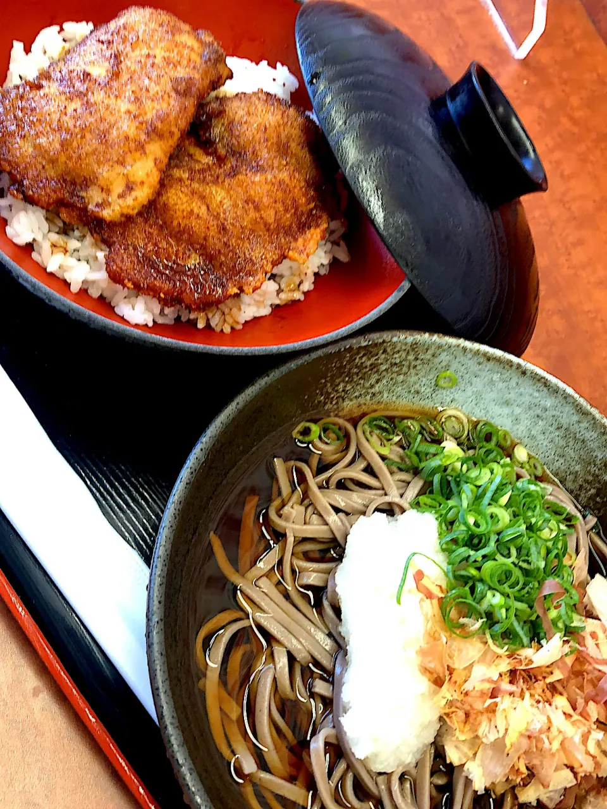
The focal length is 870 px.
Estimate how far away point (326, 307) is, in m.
0.395
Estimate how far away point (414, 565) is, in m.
0.339
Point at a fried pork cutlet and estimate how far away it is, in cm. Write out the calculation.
Location: (227, 206)
Edge pixels: (135, 289), (315, 124)
Apparent span = sqrt((315 - 135)^2 + (289 - 124)^2) = 244 px
True span: about 10.4 cm
Depth = focal length * true span / apparent span = 870 * 10.4 / 244 = 37.1 cm
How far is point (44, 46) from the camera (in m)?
0.378
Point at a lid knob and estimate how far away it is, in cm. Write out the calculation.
Location: (488, 138)
Edge pixels: (456, 83), (522, 194)
Apparent span = sqrt((522 - 456)^2 + (194 - 83)^2) = 129 px
True span: about 5.0 cm
Depth = focal length * true span / apparent span = 870 * 5.0 / 129 = 33.7 cm
